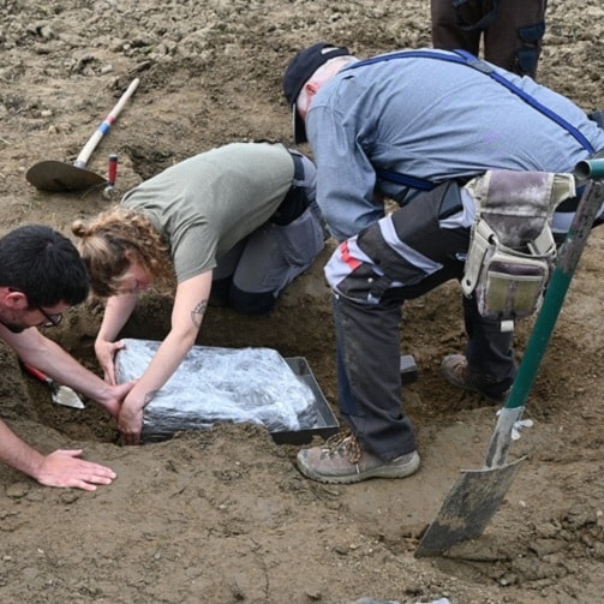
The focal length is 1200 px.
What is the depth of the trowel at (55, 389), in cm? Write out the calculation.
Opposite edges: (20, 367), (85, 402)
True size ≈ 25.1 cm
Apparent size = √((85 − 20)² + (402 − 367)²) = 74 px
Depth = focal length × true size ÷ apparent size = 1200 × 25.1 ÷ 74 = 407.0 cm
